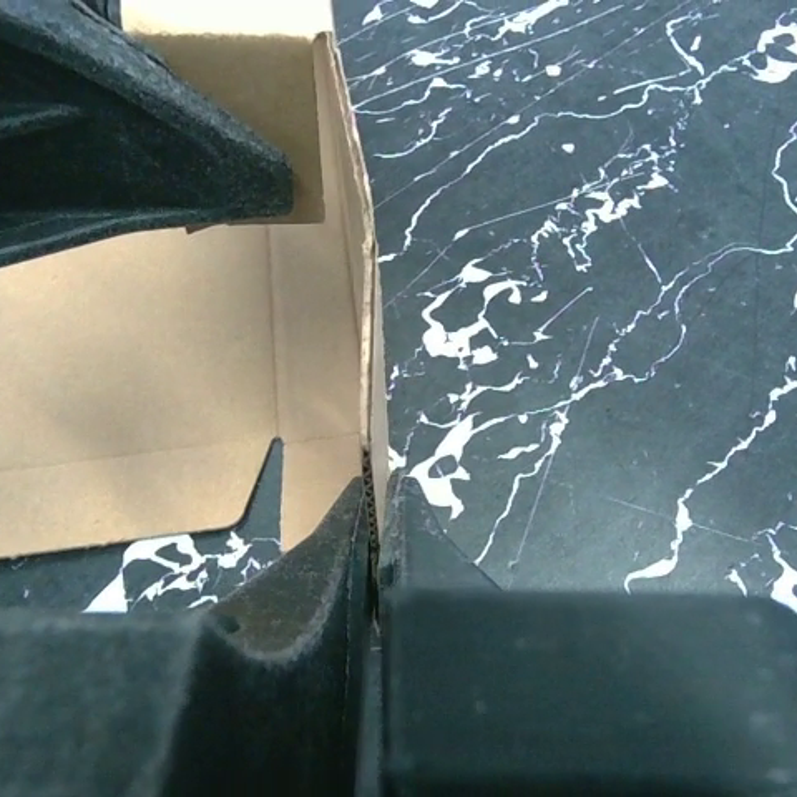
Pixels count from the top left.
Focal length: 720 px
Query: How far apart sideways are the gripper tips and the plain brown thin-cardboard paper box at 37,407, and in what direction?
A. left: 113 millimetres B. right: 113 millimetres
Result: A
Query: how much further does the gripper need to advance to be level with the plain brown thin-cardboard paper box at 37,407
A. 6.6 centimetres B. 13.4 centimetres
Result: A
